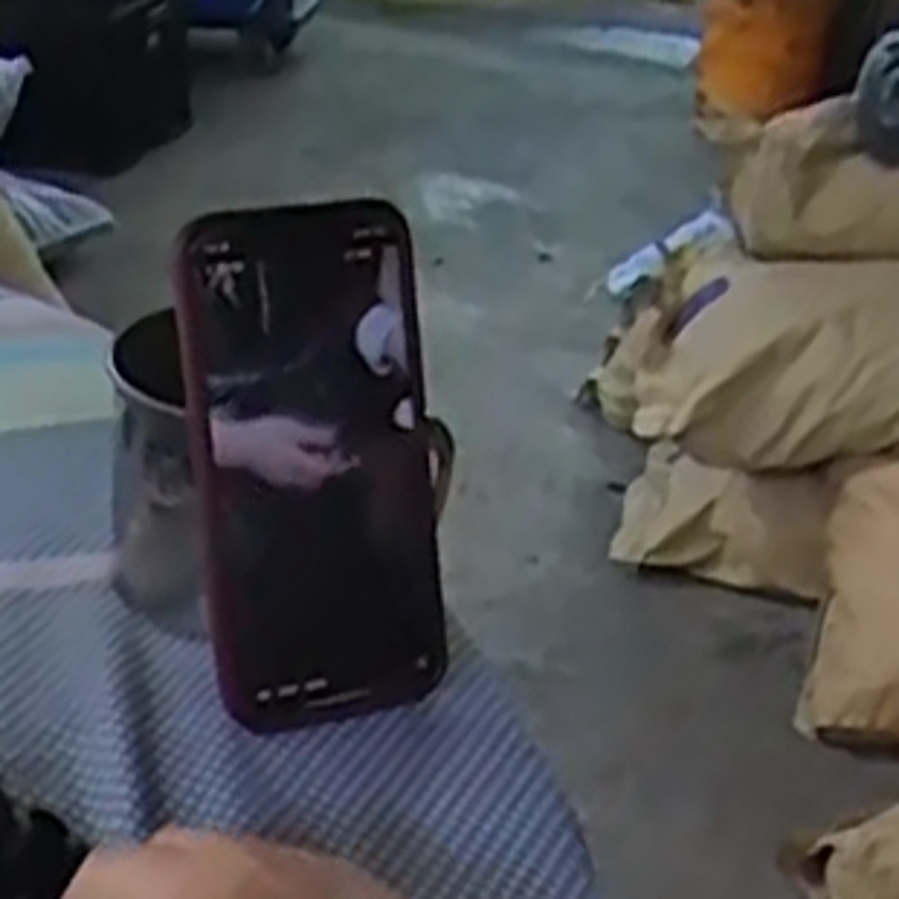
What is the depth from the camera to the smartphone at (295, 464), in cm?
52.0
